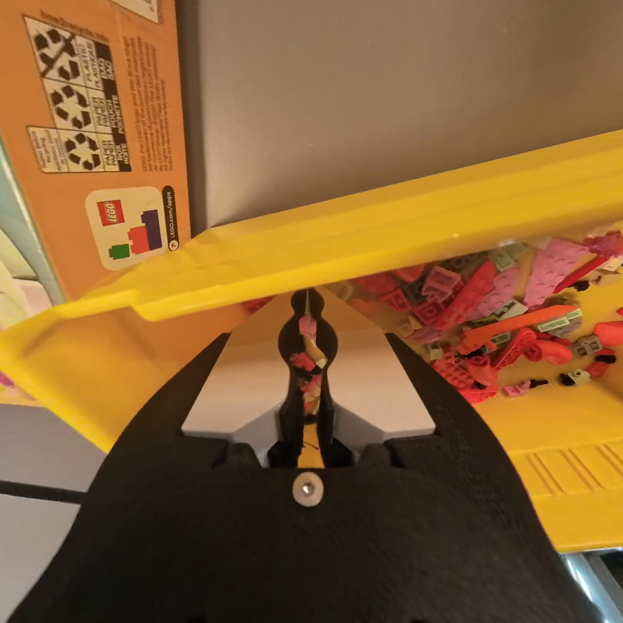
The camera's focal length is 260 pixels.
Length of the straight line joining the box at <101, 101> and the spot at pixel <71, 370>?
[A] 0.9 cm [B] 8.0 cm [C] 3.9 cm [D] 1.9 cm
[B]

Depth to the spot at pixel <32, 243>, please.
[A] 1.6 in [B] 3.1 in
[B]

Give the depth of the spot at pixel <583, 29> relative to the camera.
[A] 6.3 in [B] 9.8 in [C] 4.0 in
[C]

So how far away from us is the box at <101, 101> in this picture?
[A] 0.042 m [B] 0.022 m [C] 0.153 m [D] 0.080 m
[D]

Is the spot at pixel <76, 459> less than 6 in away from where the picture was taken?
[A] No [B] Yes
[A]

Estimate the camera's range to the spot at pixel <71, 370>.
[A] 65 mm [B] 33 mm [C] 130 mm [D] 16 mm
[A]

